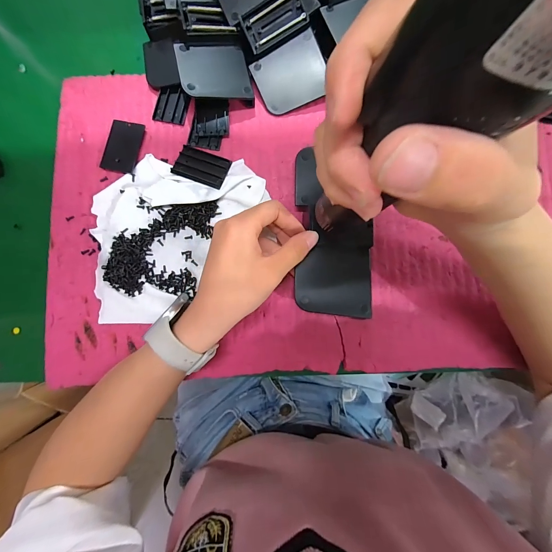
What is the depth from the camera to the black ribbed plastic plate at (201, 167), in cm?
29.2
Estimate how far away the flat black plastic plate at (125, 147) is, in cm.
29.9
